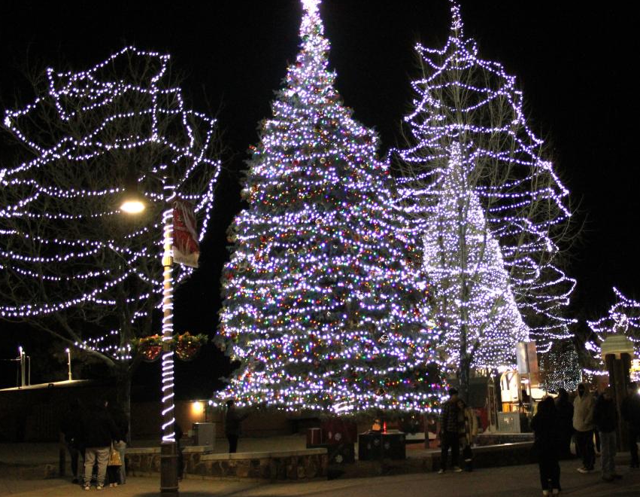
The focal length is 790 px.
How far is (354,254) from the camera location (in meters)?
19.4

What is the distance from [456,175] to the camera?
2470 centimetres

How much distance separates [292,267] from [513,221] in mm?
8939

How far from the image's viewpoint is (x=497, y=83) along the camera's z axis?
25.2 meters

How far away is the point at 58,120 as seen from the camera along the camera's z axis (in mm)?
22924

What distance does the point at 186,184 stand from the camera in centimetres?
2510

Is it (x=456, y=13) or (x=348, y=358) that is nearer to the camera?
(x=348, y=358)

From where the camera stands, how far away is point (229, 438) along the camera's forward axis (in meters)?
20.1

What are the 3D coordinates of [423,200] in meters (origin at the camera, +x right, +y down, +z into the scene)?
(3.43, -1.59, 26.46)

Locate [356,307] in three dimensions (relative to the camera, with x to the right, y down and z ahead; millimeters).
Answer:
(887, 1421, 19137)

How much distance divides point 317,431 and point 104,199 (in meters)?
8.70

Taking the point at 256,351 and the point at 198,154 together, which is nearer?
the point at 256,351

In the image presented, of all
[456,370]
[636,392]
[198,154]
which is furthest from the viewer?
[456,370]

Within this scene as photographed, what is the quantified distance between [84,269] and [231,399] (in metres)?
11.0

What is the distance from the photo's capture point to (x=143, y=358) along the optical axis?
20.9 meters

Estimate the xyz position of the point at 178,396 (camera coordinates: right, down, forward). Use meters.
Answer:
(-6.92, 7.23, 38.81)

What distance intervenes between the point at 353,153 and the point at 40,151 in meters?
8.50

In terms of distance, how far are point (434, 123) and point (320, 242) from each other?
7.19 m

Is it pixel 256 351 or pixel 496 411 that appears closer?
pixel 256 351

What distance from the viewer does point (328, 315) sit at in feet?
62.1

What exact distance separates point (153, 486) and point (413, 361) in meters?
6.98

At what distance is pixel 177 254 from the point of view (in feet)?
42.7

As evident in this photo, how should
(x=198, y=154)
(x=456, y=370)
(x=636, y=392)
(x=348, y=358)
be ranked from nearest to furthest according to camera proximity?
1. (x=636, y=392)
2. (x=348, y=358)
3. (x=198, y=154)
4. (x=456, y=370)
